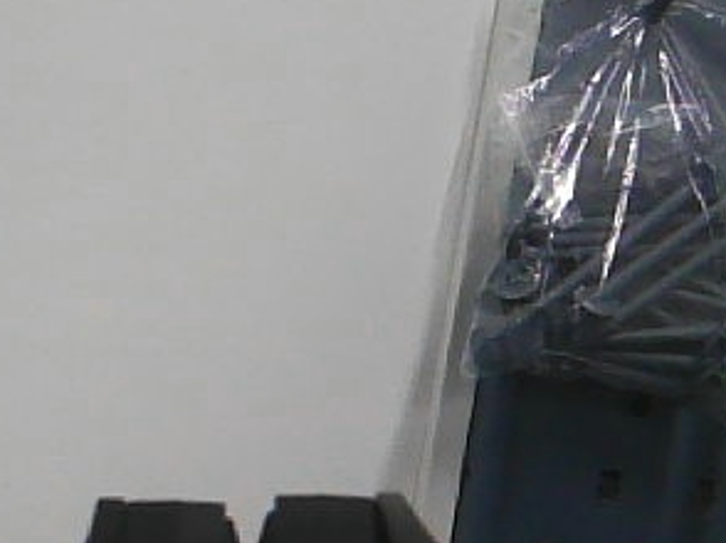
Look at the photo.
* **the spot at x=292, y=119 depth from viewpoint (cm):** 75.6
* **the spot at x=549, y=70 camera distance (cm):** 76.4
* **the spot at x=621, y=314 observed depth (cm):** 73.4
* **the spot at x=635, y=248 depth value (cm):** 73.9
